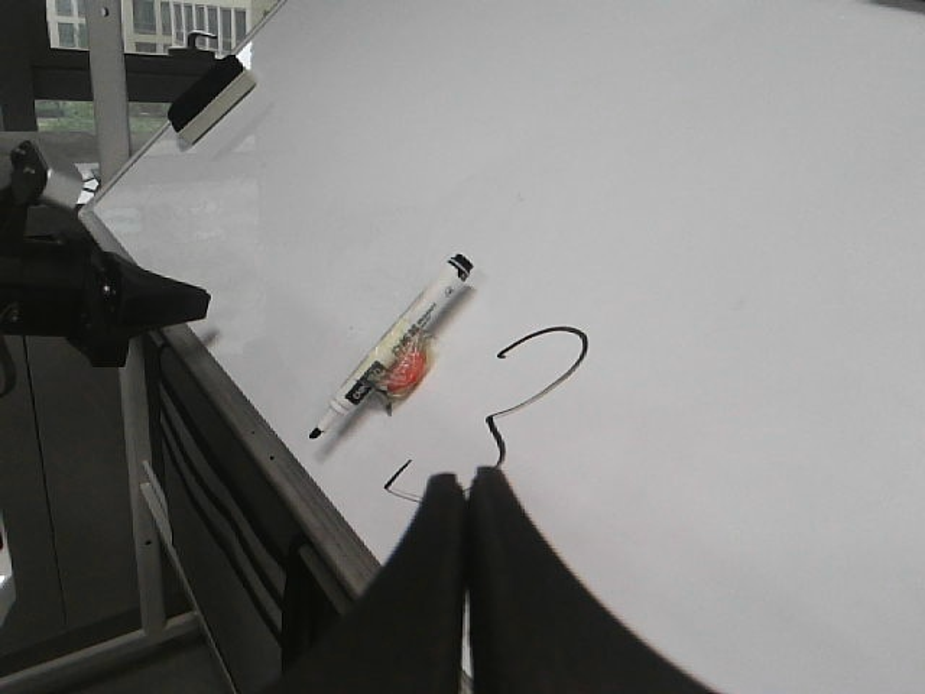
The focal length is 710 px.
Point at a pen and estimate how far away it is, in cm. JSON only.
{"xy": [393, 352], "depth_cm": 40.5}
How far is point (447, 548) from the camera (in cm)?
8.7
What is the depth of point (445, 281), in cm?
41.2
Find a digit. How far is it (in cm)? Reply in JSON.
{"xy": [584, 344], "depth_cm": 36.1}
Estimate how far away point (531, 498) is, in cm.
32.9
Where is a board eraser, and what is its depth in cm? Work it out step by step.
Location: (211, 94)
Endpoints: (175, 131), (243, 66)
Apparent size = sqrt((243 - 175)^2 + (131 - 66)^2) = 94 px
Actual size: about 10.6 cm
Depth = focal length * actual size / apparent size = 710 * 10.6 / 94 = 80.1 cm
